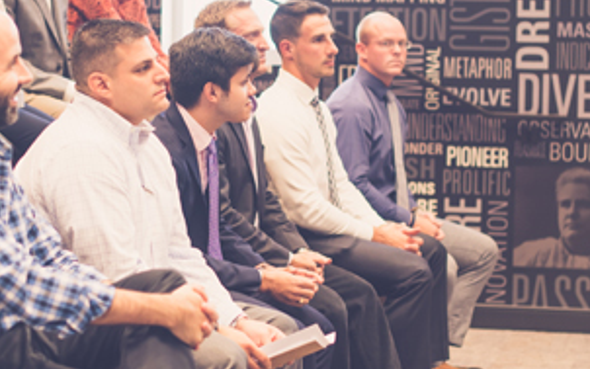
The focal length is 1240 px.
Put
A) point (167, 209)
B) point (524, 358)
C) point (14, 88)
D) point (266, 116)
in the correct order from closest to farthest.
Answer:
point (14, 88)
point (167, 209)
point (266, 116)
point (524, 358)

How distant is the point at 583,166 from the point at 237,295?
2.81 meters

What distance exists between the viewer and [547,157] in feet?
19.3

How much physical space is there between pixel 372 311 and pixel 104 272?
1381mm

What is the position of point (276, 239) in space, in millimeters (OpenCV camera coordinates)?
(-62, 179, 4086)

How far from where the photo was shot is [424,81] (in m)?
5.89

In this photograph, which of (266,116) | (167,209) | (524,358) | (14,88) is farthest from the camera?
(524,358)

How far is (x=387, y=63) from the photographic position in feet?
16.2

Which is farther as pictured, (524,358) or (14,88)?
(524,358)

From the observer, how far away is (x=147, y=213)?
9.75ft

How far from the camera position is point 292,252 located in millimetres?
4020

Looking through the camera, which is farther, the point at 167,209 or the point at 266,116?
the point at 266,116

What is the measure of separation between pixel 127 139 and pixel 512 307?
11.1ft

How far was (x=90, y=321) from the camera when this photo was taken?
7.76 feet

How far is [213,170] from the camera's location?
3.60 metres

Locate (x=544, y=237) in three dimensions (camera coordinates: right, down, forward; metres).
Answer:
(1.17, 0.25, 5.92)

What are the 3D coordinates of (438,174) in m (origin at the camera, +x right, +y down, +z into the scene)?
(0.68, -0.05, 5.97)

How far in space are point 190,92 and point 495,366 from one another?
229 centimetres

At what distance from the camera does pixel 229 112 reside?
11.6 feet

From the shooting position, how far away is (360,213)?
179 inches

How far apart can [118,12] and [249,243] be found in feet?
4.26

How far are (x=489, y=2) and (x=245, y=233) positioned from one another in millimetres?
2501

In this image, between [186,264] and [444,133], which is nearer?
[186,264]
